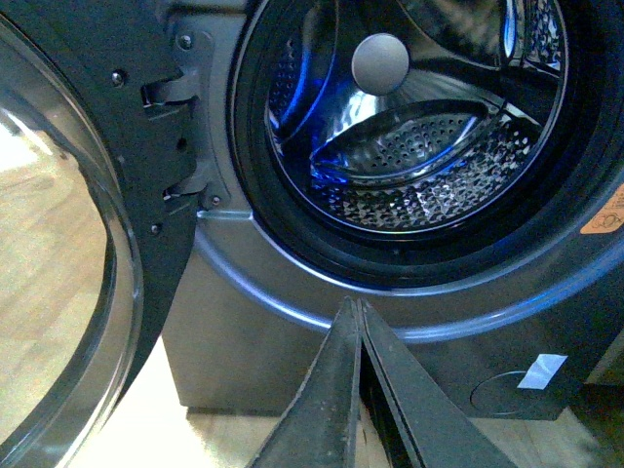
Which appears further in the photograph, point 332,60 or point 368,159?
point 368,159

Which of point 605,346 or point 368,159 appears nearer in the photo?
point 605,346

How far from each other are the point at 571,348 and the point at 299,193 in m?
0.417

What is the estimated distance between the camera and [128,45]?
26.0 cm

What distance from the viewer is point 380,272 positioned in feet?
1.565

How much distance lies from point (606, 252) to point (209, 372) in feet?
1.751

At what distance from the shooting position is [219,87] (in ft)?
1.125

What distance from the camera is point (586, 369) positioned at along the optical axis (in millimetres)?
542

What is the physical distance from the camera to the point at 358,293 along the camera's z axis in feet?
1.570

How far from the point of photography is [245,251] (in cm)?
44.5

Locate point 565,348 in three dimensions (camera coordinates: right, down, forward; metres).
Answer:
(0.339, 0.146, 0.515)

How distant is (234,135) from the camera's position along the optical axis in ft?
1.215

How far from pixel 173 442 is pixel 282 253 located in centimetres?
39.1

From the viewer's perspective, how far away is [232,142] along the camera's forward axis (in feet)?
1.225

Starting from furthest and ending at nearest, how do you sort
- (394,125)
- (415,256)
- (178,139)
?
(394,125), (415,256), (178,139)

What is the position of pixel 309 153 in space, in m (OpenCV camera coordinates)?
(-0.005, -0.188, 0.854)

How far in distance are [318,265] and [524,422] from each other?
1.539ft

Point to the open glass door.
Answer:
(58, 244)
